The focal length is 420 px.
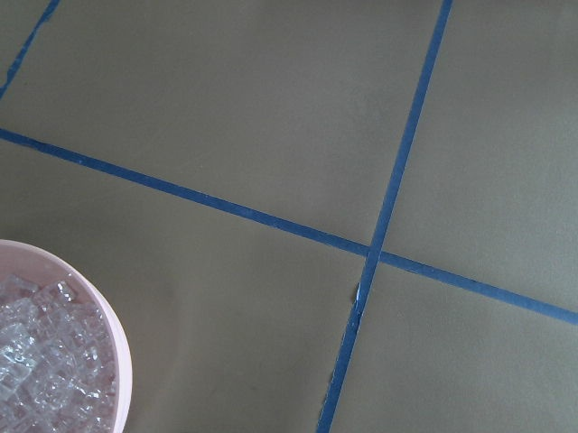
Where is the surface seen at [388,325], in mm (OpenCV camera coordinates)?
(84, 94, 356)

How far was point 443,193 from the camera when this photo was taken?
0.387 meters

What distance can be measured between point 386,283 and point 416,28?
27.0 cm

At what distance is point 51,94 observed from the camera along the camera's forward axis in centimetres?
41.9

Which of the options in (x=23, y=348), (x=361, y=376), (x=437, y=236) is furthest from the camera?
(x=437, y=236)

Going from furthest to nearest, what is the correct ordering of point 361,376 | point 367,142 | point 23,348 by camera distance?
1. point 367,142
2. point 361,376
3. point 23,348

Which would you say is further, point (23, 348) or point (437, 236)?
point (437, 236)

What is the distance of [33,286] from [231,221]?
0.539 ft

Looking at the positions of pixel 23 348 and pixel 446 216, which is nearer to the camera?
pixel 23 348

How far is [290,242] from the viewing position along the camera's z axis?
1.232 feet

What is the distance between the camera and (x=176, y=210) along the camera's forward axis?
0.385 metres

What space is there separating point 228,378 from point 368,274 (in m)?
0.148

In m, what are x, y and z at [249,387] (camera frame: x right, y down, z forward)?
(-0.033, 0.142, 0.343)

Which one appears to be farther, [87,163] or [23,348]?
[87,163]

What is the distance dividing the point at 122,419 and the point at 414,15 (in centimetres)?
45.3

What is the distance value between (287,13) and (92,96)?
8.61 inches

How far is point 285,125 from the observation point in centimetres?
40.7

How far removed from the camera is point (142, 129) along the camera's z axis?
0.407 meters

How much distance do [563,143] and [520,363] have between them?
211 mm

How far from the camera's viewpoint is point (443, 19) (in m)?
0.439

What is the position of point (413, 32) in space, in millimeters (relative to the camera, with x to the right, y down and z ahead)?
(128, -190, 435)

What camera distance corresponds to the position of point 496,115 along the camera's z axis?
0.408 meters

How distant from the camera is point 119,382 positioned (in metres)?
0.256
